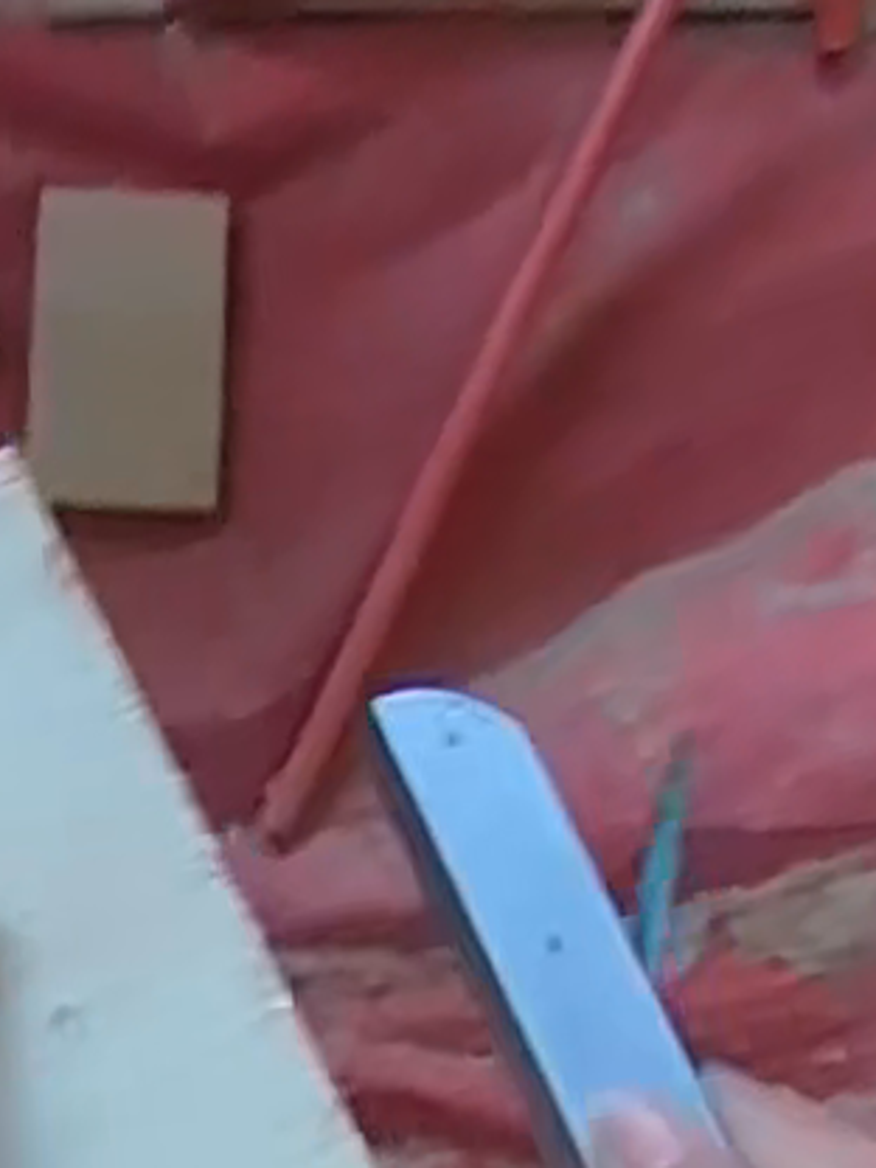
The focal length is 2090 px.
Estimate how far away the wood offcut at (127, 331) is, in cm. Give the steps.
Edges: (135, 189), (121, 511)
Physical size ≈ 19.1 cm
Size in pixels = √((135 - 121)² + (511 - 189)²) = 322 px
Depth = focal length · physical size / size in pixels = 2090 · 19.1 / 322 = 124.0 cm
